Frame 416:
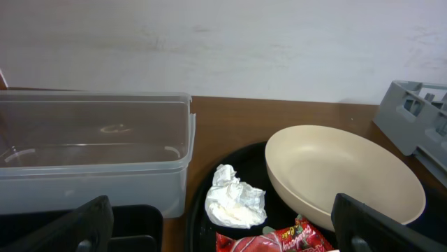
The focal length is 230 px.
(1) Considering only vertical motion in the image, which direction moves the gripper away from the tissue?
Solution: up
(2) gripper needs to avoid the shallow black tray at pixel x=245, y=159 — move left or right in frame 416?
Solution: left
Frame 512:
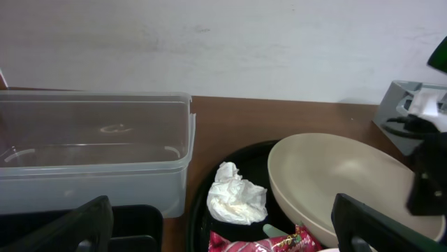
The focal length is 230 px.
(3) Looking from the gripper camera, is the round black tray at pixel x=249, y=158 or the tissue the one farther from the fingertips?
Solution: the round black tray
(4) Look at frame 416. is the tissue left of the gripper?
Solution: no
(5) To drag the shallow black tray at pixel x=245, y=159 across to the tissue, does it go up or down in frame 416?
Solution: down
